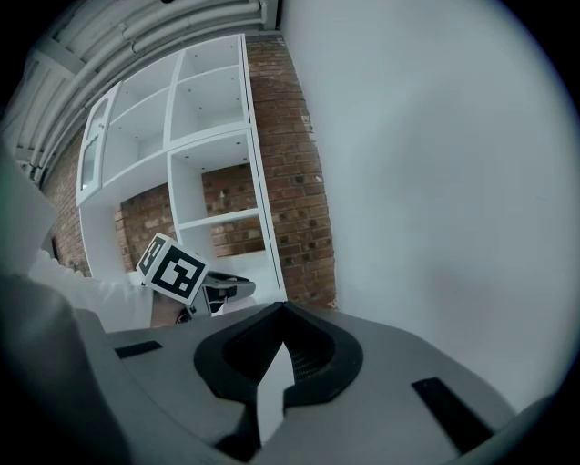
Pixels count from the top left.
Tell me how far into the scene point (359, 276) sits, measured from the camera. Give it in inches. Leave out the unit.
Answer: 20.1
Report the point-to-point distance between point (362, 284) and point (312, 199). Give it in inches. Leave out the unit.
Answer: 18.2
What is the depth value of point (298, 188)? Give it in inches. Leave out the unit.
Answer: 26.7
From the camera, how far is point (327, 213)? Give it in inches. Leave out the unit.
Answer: 27.8
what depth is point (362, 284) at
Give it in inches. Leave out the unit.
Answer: 19.3
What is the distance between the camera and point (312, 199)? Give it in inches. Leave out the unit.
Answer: 27.2
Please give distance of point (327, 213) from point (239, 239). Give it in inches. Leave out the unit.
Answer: 18.7
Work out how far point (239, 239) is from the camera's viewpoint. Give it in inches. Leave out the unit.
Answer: 26.4
